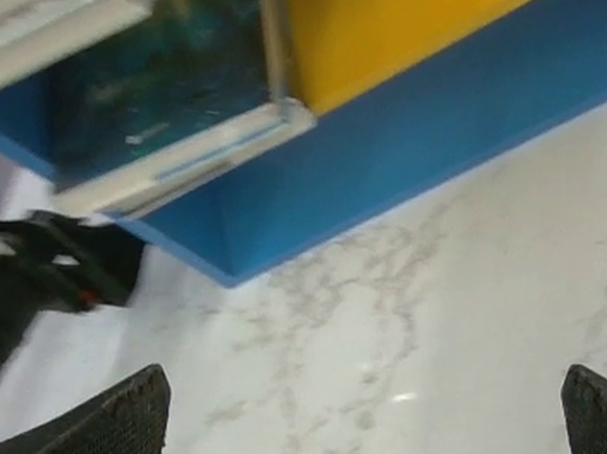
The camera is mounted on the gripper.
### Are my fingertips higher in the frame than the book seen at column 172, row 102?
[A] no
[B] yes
[A] no

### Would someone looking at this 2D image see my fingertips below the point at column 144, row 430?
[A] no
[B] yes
[A] no

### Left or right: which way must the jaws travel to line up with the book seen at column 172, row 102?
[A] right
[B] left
[B] left

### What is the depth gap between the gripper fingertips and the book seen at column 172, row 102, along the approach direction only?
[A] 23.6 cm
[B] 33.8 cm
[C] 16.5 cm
[A] 23.6 cm

